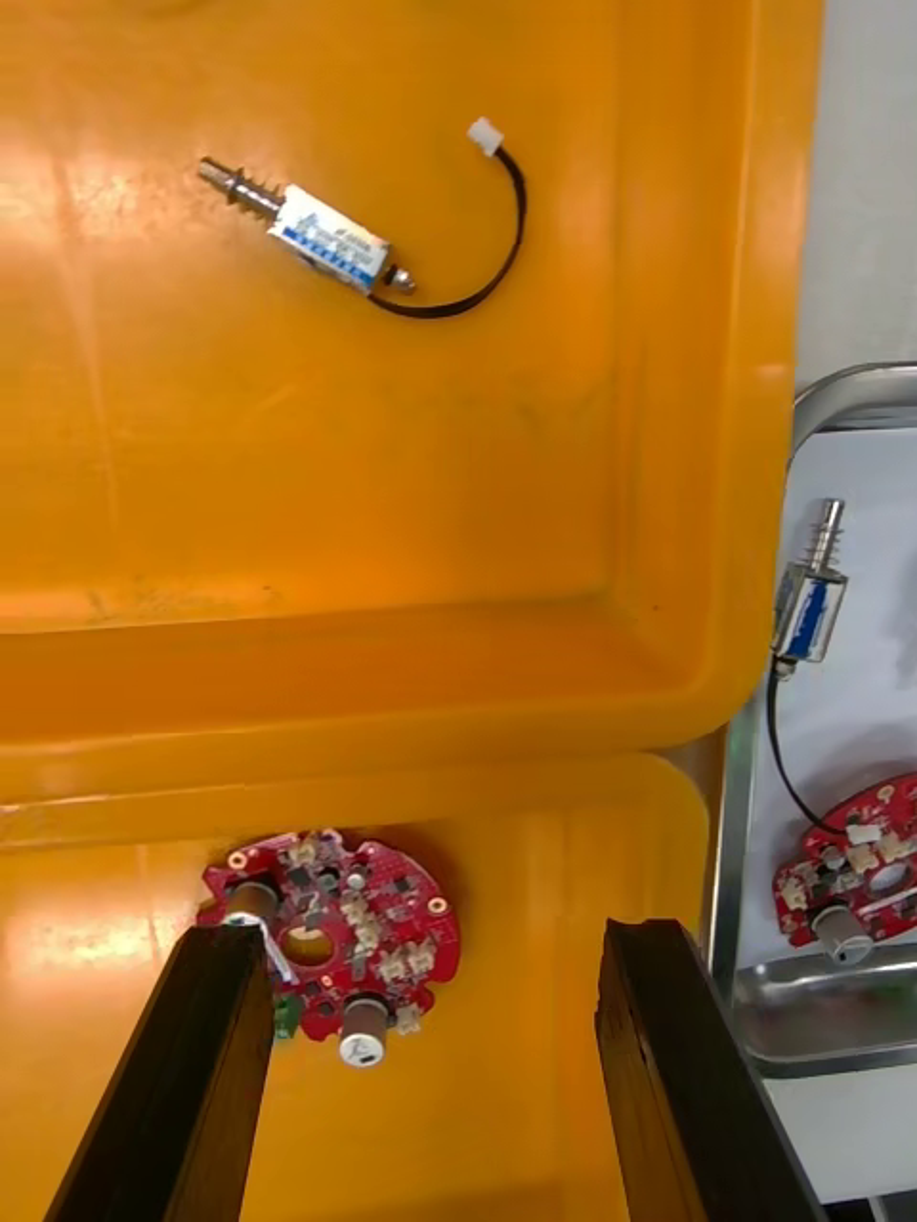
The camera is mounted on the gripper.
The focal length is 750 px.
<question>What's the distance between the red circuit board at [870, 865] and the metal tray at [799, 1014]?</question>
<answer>It's about 7.0 centimeters.</answer>
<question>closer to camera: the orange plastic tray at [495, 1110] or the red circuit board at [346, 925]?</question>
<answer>The red circuit board is nearer the lens.</answer>
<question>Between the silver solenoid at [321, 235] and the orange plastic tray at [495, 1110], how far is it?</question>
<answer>Approximately 32.8 centimeters.</answer>
